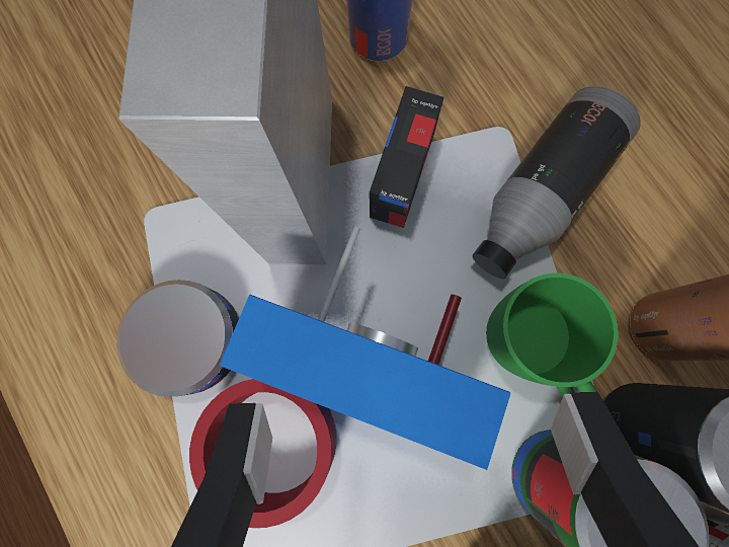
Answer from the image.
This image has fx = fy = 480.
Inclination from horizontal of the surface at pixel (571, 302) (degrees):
86
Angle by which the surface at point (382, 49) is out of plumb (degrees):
0
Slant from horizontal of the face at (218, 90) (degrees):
0
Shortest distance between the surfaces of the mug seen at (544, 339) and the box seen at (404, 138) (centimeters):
9.3
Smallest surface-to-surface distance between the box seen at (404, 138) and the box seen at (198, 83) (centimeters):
3.4
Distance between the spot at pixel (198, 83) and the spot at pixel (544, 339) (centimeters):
30.8
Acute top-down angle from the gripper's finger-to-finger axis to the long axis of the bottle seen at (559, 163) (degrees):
50
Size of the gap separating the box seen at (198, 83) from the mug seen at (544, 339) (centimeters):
13.2
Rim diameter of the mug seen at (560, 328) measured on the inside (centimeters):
6.8
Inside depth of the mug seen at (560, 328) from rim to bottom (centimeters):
6.2
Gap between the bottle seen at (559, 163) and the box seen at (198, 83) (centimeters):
11.3
